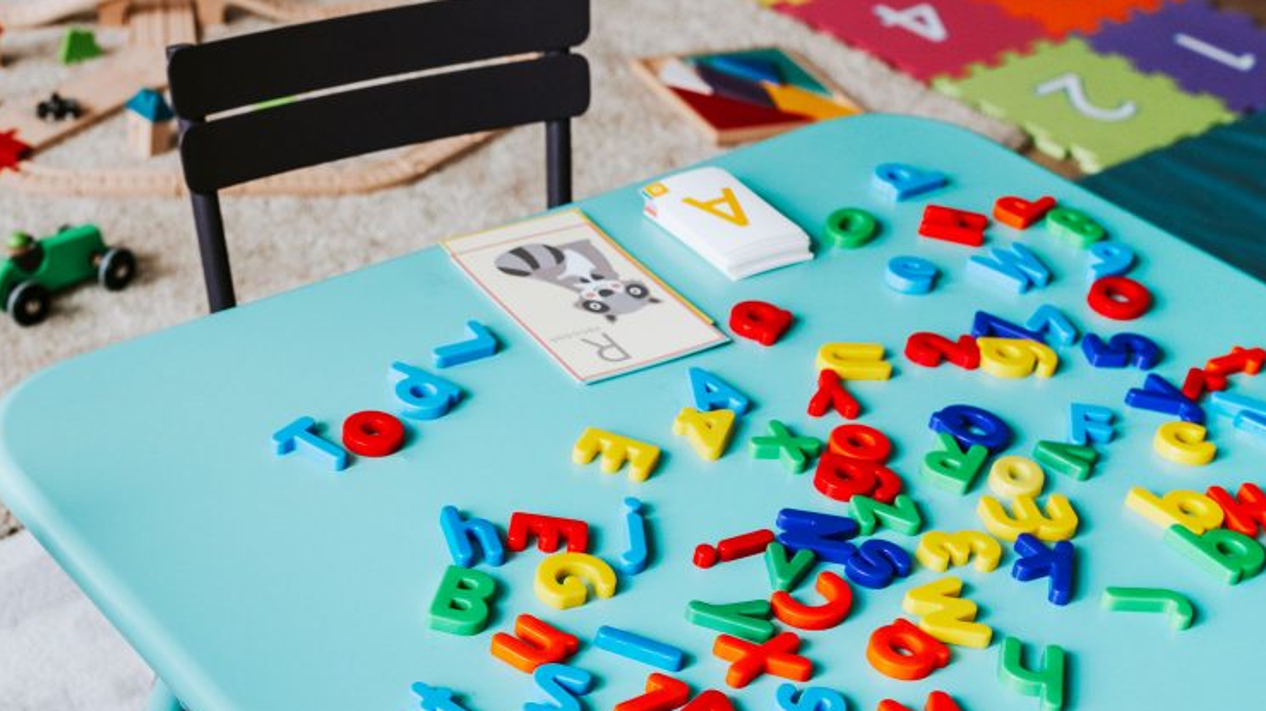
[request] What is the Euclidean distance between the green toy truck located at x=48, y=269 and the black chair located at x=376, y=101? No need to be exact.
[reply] About 2 ft
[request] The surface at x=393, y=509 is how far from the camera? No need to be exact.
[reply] About 5 ft
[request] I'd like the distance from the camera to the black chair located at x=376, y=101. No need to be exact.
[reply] About 5 ft
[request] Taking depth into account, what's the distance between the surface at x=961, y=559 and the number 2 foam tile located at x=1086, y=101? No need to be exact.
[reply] About 4 ft
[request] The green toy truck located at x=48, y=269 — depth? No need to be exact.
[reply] About 7 ft
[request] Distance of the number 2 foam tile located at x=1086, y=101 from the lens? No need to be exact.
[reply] About 8 ft
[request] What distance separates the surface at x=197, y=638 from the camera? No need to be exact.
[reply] About 4 ft
